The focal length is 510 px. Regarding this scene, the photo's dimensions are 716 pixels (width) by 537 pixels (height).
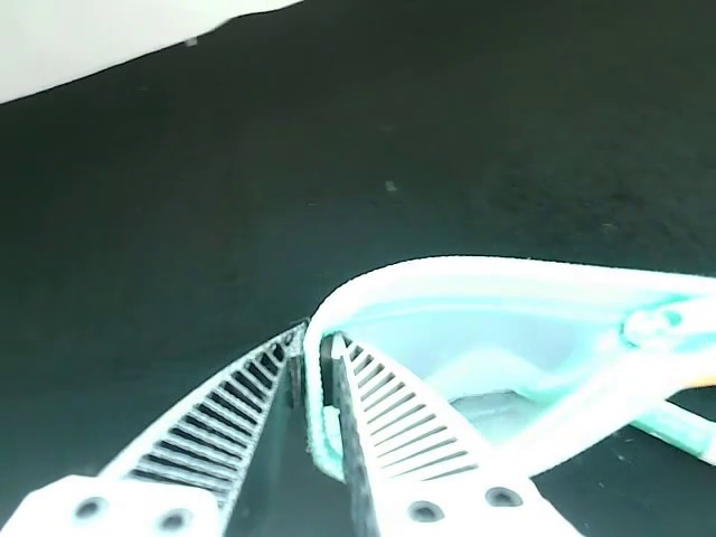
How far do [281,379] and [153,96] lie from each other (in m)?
0.250

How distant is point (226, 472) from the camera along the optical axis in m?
0.086

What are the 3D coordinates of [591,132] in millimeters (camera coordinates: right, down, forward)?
(131, -69, 272)

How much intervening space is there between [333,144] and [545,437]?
7.70 inches

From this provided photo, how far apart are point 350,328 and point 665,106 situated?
22.9 cm

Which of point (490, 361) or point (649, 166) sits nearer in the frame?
point (490, 361)

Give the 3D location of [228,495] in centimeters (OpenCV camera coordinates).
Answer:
(-1.9, 3.7, 8.1)

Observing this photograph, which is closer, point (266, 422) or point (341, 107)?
point (266, 422)

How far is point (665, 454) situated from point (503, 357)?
0.146 metres

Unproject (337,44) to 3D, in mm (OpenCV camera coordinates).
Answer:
(-5, -127, 298)

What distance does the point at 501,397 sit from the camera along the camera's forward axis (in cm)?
17.7

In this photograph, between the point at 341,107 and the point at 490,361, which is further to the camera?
the point at 341,107

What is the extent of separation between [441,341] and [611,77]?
19.8 centimetres

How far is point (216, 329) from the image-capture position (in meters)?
0.289

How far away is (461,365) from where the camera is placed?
174mm

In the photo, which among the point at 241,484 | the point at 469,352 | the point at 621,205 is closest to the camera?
the point at 241,484

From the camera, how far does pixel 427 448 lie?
3.58 inches

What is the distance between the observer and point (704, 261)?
0.848 ft

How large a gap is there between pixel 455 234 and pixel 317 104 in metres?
0.110

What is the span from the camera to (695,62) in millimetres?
269

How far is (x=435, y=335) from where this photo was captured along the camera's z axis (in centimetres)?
16.6

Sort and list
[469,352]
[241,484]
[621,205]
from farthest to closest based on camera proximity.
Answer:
[621,205] > [469,352] > [241,484]

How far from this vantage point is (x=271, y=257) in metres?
0.290
